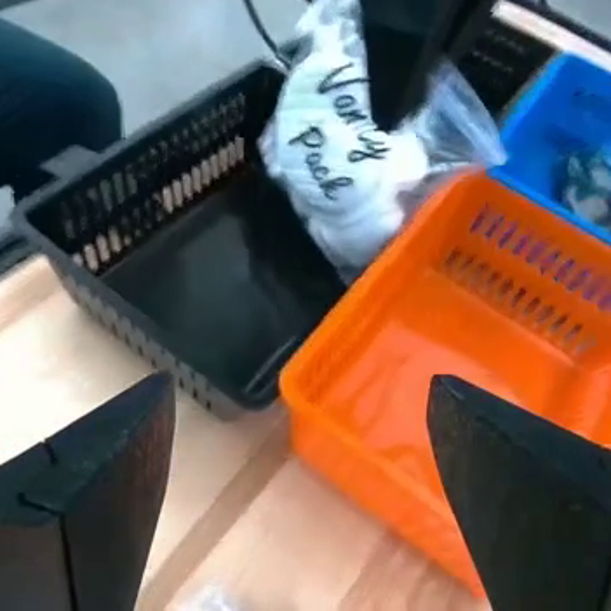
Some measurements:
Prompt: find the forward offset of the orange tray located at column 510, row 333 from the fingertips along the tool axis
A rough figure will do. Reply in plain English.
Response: To be level with the orange tray located at column 510, row 333, the gripper must still advance 15 cm.

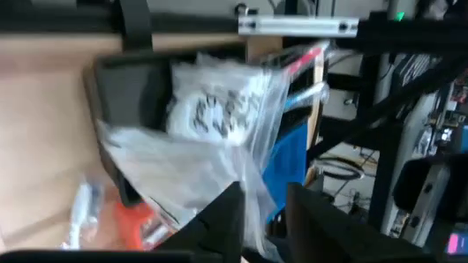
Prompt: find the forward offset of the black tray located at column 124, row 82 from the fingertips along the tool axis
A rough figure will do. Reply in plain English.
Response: To be level with the black tray located at column 124, row 82, the gripper must still advance 15 cm.

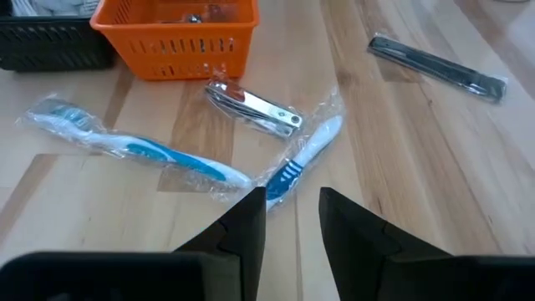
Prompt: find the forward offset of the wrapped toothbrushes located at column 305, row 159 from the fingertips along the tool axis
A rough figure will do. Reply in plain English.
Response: To be level with the wrapped toothbrushes located at column 305, row 159, the gripper must still advance 7 cm.

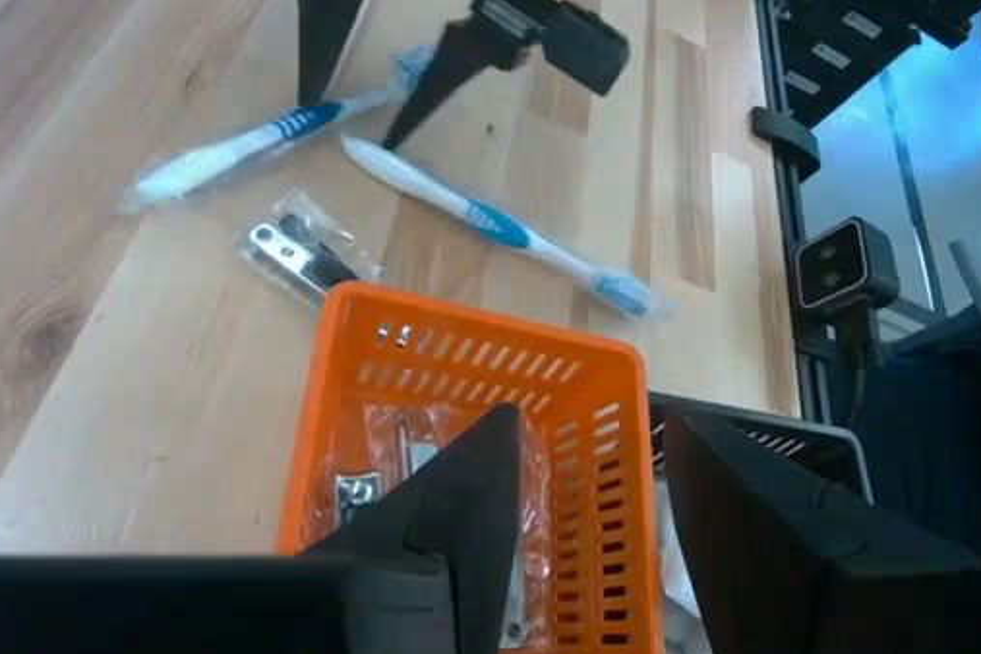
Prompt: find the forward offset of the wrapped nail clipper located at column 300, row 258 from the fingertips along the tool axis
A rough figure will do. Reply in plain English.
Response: To be level with the wrapped nail clipper located at column 300, row 258, the gripper must still advance 15 cm.

